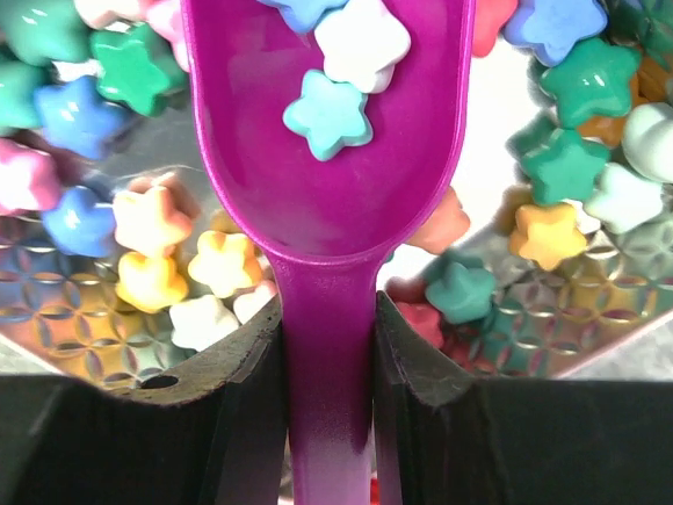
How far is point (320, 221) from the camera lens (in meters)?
0.11

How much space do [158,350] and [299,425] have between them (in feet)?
0.23

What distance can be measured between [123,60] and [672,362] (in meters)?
0.24

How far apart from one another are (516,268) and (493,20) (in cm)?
8.1

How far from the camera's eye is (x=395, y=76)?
0.11m

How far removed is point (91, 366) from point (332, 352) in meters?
0.08

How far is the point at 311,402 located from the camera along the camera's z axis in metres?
0.11

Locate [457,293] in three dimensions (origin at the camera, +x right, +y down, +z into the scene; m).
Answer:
(0.041, 0.014, 0.155)

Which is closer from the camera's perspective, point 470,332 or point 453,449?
point 453,449

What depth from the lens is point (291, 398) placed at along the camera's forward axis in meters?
0.12

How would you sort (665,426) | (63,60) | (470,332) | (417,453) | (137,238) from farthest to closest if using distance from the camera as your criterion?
(470,332), (137,238), (63,60), (417,453), (665,426)

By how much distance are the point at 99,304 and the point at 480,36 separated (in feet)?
0.47

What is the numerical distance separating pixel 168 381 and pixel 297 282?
1.46 inches

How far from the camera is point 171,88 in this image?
11.9 cm

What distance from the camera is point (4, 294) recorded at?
0.434 feet

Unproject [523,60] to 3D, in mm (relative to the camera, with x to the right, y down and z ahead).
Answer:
(53, -54, 126)

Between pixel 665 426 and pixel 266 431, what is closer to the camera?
pixel 665 426

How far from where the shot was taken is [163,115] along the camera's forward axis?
5.34 inches

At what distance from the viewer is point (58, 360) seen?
13.4 centimetres

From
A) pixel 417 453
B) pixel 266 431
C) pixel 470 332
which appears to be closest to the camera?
pixel 417 453

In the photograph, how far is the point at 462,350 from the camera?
0.16 meters

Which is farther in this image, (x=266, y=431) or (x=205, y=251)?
(x=205, y=251)

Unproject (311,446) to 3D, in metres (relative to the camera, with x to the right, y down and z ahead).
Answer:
(-0.006, 0.050, 0.118)
